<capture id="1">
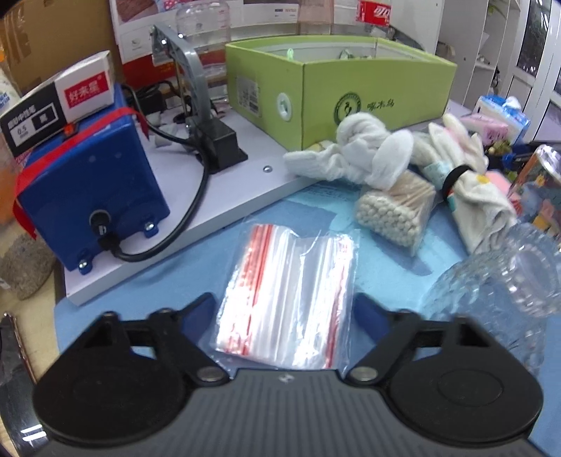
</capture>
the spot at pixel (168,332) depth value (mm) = 78
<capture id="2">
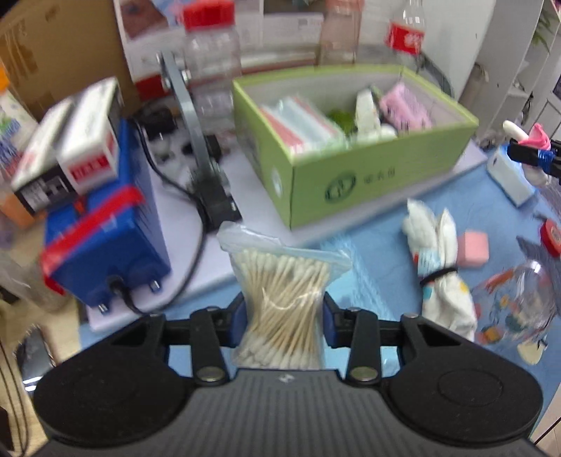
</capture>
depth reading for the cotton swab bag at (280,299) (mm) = 131
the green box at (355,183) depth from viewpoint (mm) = 239
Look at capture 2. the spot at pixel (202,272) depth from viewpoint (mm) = 228
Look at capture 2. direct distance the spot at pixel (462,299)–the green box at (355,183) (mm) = 149
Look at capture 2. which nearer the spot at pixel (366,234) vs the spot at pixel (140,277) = spot at pixel (140,277)
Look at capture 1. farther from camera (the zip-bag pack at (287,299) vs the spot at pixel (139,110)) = spot at pixel (139,110)
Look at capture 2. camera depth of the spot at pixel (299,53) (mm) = 317
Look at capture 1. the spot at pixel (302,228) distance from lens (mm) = 197
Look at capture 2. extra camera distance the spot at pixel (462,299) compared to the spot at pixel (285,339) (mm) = 68
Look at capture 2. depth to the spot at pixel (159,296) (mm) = 212
